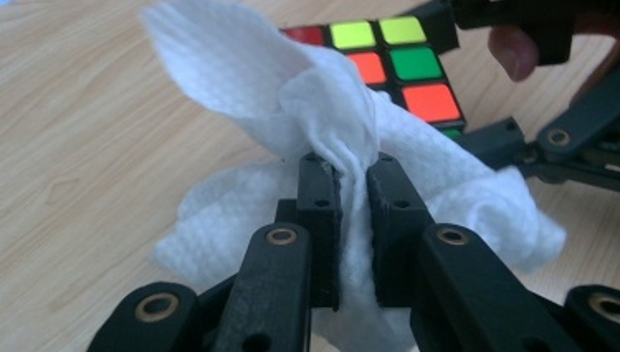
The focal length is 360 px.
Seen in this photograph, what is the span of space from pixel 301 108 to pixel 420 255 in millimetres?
48

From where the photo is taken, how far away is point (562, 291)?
0.191m

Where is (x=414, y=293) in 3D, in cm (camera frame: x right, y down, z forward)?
(2.2, 2.4, 7.5)

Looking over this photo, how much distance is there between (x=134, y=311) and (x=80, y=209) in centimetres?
18.7

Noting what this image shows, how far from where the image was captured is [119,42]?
275 millimetres

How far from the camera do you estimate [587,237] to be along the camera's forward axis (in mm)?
206

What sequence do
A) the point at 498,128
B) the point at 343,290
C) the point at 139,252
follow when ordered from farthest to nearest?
the point at 139,252, the point at 498,128, the point at 343,290

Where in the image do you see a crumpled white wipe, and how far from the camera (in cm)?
(326, 126), 9.3 cm

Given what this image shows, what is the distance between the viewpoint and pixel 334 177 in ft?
0.304

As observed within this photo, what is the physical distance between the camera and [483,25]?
0.145 metres

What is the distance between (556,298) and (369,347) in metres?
0.157

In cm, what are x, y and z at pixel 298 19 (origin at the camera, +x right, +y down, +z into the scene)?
(-0.9, -12.9, 29.1)

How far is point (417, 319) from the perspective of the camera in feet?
0.238

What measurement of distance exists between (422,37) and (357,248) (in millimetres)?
74

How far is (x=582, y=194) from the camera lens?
0.219 metres

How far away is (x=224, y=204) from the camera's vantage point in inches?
4.84

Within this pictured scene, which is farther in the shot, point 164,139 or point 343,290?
point 164,139

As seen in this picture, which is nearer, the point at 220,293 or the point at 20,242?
the point at 220,293
